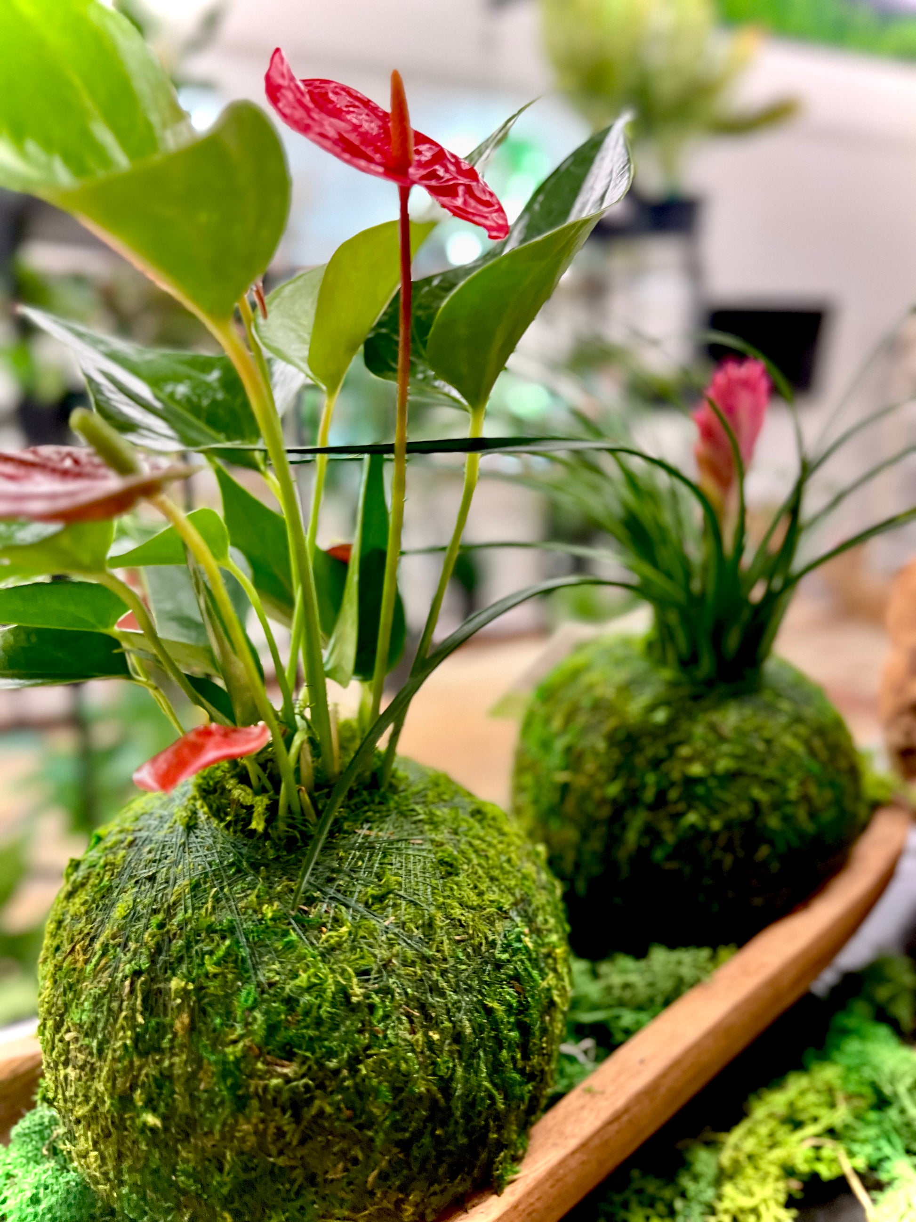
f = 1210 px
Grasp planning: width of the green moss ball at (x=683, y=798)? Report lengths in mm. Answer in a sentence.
To fit around the green moss ball at (x=683, y=798), the fingers should spread 116 millimeters.
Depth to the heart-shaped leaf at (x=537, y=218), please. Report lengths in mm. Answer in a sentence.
The camera's distance to the heart-shaped leaf at (x=537, y=218) comes out to 290 millimeters.
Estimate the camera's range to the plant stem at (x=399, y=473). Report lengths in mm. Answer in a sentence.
From the viewpoint of this photo, the plant stem at (x=399, y=473) is 266 millimeters away.
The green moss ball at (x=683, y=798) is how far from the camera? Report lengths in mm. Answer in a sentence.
Along the camera's viewing axis, the green moss ball at (x=683, y=798) is 388 millimeters out.
